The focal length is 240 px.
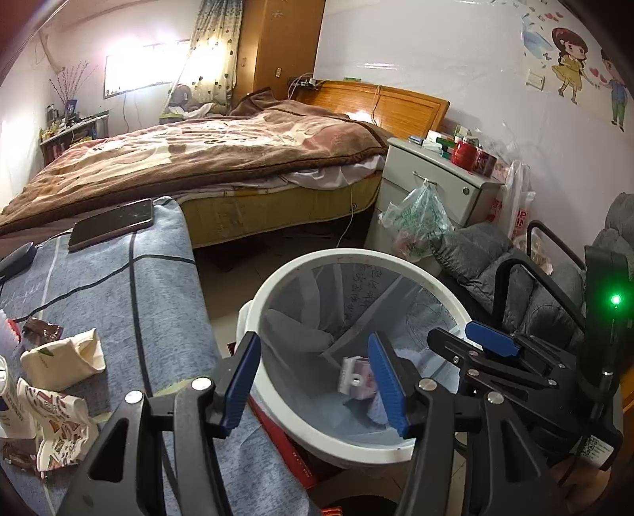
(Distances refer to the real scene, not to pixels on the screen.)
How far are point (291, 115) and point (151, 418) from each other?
1.660 metres

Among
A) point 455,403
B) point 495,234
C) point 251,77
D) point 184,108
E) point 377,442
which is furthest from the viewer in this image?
point 184,108

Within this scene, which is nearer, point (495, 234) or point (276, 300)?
point (276, 300)

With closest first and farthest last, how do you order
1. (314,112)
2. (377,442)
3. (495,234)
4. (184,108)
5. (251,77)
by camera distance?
(377,442)
(495,234)
(314,112)
(251,77)
(184,108)

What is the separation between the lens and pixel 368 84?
117.3 cm

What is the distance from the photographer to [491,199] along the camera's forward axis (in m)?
0.690

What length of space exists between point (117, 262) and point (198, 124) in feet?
5.260

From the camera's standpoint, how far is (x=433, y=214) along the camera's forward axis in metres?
0.715

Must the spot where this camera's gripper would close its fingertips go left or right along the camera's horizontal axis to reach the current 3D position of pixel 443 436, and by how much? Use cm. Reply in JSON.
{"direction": "right", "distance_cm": 3.7}

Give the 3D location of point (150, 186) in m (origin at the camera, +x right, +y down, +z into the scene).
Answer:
(-0.452, -0.243, 0.537)

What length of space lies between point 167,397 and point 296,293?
8.54 inches

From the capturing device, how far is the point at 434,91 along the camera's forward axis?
0.925 metres

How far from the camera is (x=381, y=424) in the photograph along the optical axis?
10.09 inches

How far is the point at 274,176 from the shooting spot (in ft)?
2.408

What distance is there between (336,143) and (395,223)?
39.3cm

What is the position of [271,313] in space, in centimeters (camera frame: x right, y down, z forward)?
(-4.2, 4.0, 24.0)

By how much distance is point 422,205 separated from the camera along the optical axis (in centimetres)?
72.0

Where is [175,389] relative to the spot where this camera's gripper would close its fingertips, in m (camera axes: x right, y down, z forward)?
(-0.100, 0.049, 0.013)

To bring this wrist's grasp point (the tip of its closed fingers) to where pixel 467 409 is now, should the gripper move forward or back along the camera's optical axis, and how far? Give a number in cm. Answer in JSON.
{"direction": "back", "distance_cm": 6.7}

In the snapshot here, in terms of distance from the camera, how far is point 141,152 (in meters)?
0.783

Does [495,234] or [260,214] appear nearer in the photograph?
[495,234]

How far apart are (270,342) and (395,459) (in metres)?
0.156

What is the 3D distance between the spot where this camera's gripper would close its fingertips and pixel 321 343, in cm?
23.8

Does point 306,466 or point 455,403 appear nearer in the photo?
point 455,403

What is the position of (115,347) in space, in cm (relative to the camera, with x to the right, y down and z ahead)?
(-17.6, 6.5, 15.6)

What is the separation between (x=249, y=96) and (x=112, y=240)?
6.516 ft

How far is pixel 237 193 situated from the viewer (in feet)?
2.236
